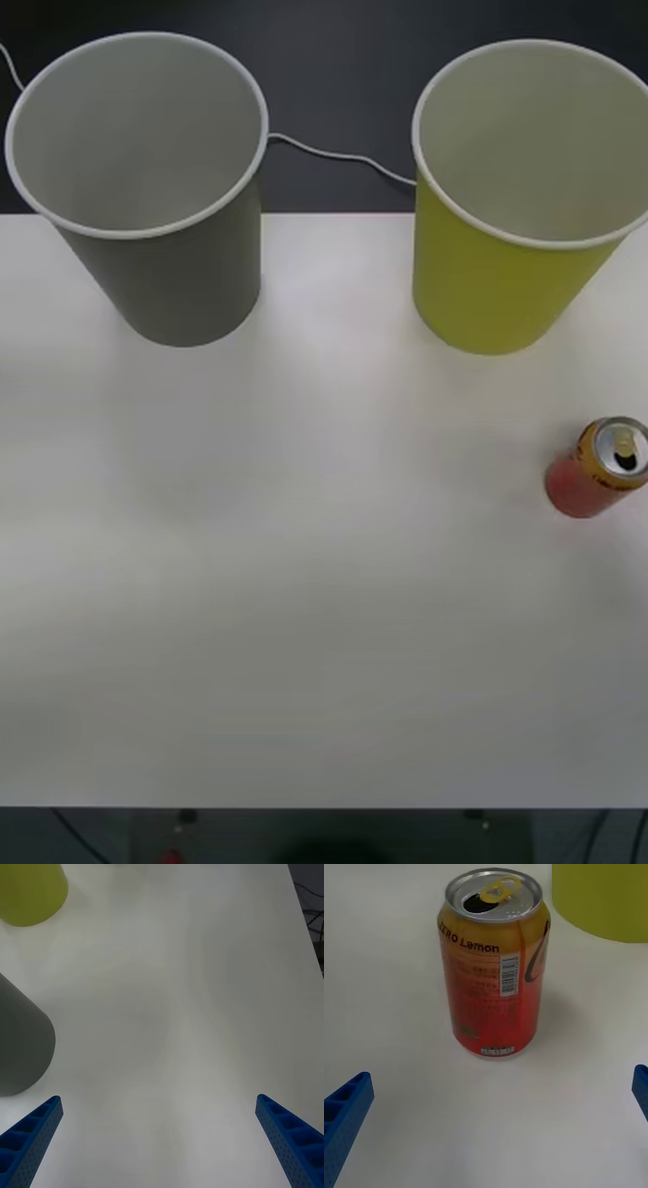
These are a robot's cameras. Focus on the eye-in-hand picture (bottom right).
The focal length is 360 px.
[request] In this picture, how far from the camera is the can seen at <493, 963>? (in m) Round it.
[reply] Along the camera's viewing axis, the can seen at <493, 963> is 0.20 meters out.
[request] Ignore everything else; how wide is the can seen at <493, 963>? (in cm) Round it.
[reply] To fit around the can seen at <493, 963>, the fingers should spread 6 centimeters.
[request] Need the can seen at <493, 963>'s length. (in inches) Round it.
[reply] The object referred to as the can seen at <493, 963> is roughly 5 inches long.
